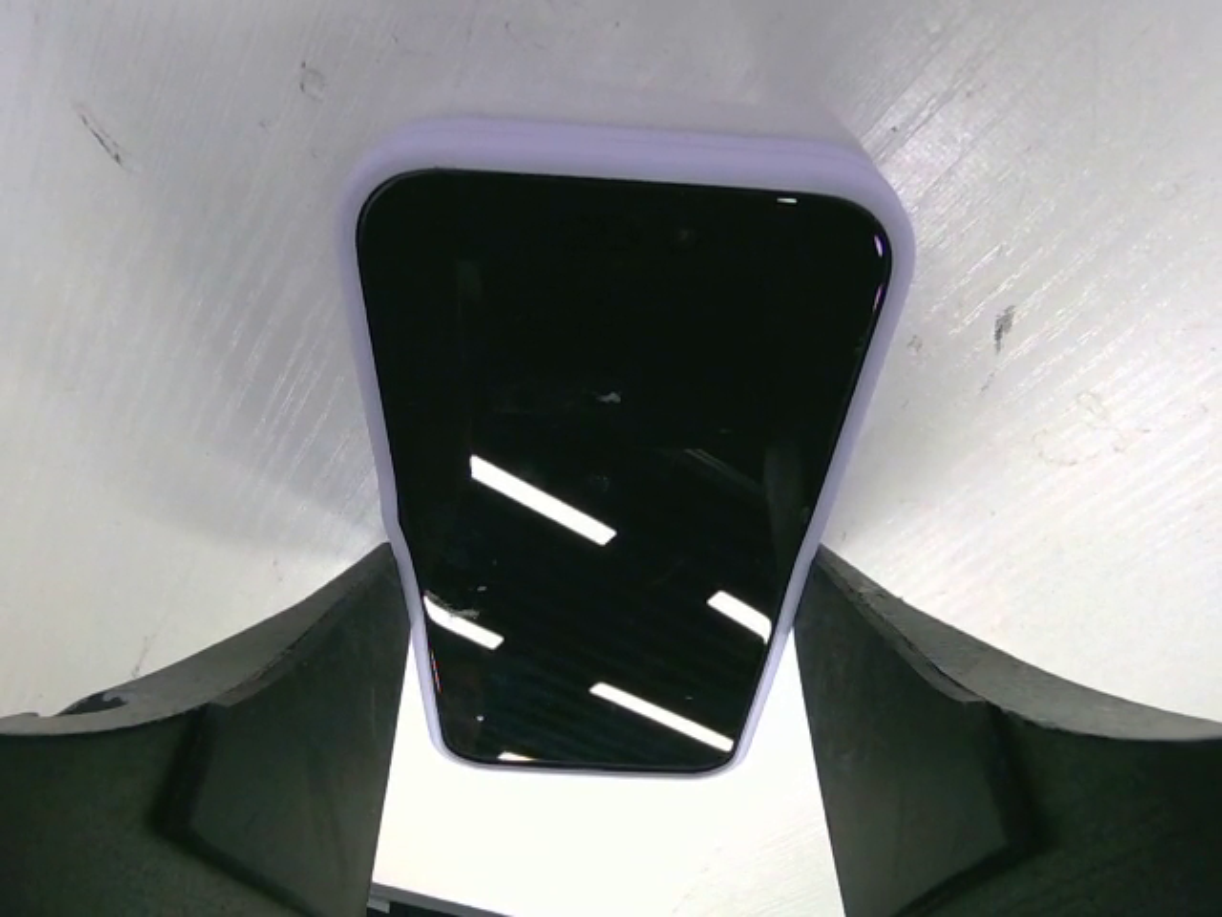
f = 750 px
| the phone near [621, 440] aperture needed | 0.07 metres |
